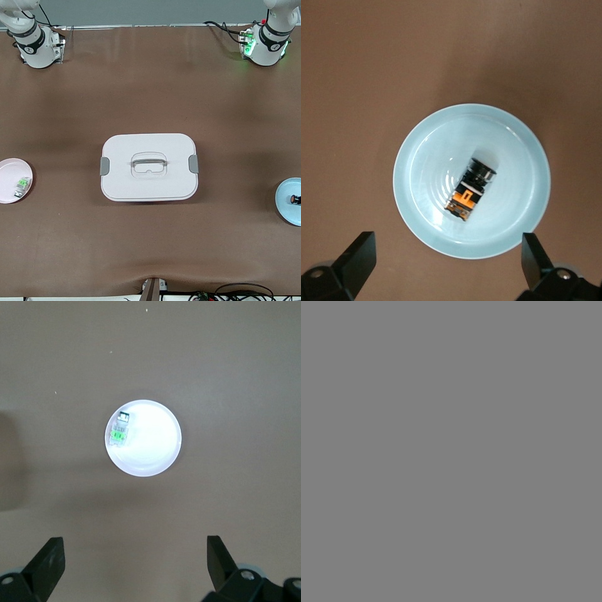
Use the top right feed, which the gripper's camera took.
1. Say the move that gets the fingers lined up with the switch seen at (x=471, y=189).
Right by 1.7 centimetres, up by 1.2 centimetres.
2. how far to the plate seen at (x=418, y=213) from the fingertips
15.0 centimetres.
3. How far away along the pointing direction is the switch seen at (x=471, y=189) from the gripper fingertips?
10.9 centimetres.
